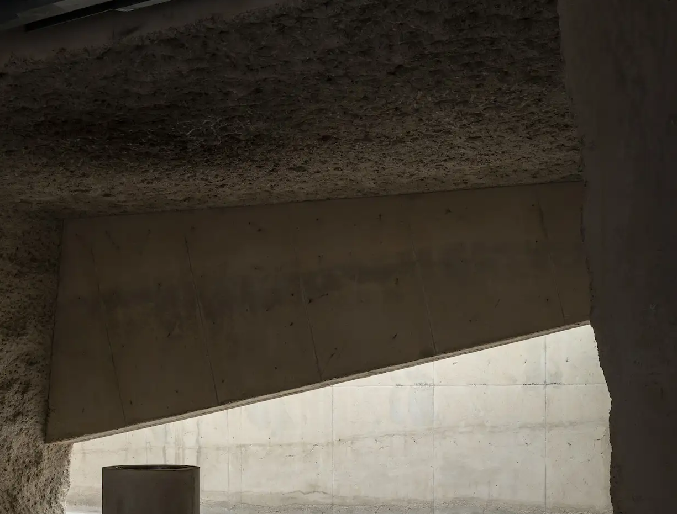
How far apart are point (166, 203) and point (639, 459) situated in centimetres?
585

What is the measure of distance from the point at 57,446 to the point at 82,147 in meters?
4.05

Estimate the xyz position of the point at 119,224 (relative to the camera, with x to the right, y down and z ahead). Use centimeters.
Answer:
(-198, -29, 884)

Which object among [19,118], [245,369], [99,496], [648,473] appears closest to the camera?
[648,473]

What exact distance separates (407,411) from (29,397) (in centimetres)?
374

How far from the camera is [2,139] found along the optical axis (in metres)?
6.02

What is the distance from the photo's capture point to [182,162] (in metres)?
6.71

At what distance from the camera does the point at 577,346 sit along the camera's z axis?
9.45 m

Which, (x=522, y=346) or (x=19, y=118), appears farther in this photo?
(x=522, y=346)

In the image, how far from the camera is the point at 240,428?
10880 millimetres

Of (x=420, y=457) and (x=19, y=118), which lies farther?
(x=420, y=457)

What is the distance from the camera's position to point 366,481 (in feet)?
33.3

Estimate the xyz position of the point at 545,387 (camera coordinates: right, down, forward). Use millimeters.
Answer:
(1974, 1250, 9491)

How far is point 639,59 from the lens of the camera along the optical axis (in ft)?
10.2

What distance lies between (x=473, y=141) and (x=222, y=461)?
19.7 ft

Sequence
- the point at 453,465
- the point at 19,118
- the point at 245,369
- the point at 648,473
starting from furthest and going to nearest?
the point at 453,465, the point at 245,369, the point at 19,118, the point at 648,473

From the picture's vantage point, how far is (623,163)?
3111 millimetres

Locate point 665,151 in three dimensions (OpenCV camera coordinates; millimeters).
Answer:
(989, -318, 3046)

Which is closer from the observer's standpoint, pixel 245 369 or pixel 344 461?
pixel 245 369

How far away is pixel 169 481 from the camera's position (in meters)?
5.63

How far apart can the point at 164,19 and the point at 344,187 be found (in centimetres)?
355

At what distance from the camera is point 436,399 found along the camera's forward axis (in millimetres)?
9909

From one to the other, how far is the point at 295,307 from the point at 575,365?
2996 millimetres
